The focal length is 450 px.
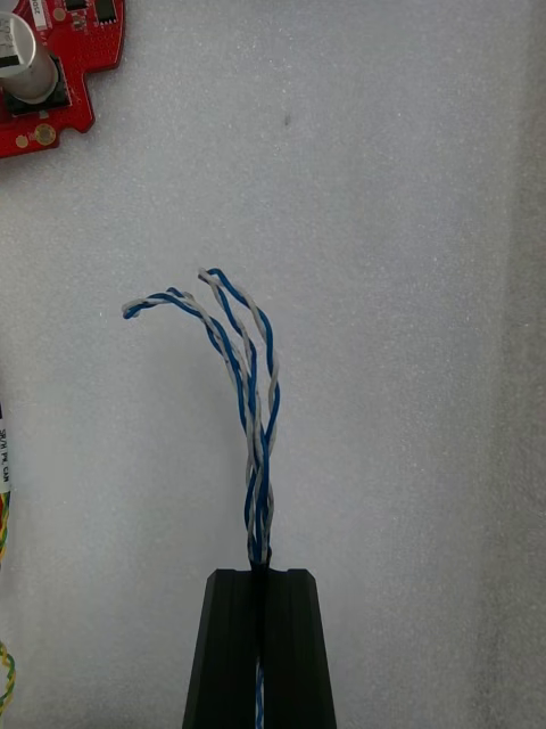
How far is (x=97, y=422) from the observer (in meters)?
0.143

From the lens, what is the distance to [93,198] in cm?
13.6

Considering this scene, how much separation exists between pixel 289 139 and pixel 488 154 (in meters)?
0.057

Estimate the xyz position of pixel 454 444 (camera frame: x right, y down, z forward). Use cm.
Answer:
(5.9, 2.5, 13.7)

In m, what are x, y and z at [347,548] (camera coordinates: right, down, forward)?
(0.027, 0.059, 0.143)

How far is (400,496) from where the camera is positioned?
14.0 centimetres

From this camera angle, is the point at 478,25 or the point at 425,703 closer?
the point at 478,25

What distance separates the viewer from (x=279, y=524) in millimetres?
143

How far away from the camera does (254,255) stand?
0.442 ft

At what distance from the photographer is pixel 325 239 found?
133 millimetres

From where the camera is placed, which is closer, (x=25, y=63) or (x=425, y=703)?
(x=25, y=63)

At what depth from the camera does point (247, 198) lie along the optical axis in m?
0.133

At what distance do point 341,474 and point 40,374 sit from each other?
10.1 cm

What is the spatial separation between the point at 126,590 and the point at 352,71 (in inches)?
6.91

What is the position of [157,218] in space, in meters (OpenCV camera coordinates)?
(-0.032, -0.044, 0.135)

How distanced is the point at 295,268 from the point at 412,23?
2.97 inches

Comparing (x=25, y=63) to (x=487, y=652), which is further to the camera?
(x=487, y=652)

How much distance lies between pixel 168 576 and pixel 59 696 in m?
0.060

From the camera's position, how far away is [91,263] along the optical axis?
138mm

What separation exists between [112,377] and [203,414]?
0.031 m

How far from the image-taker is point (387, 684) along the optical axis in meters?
0.148
